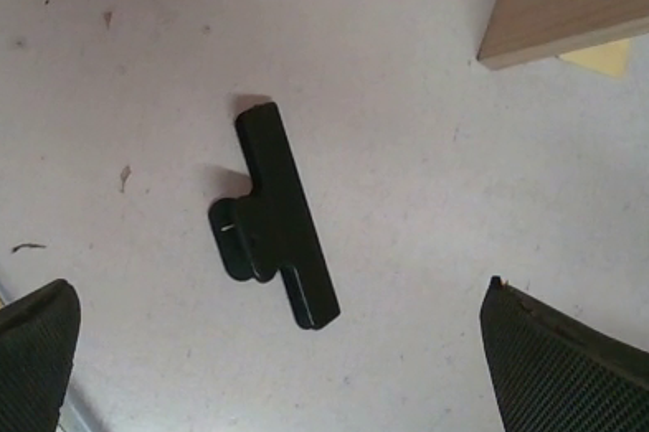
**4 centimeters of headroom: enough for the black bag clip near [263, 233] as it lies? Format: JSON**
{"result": true}

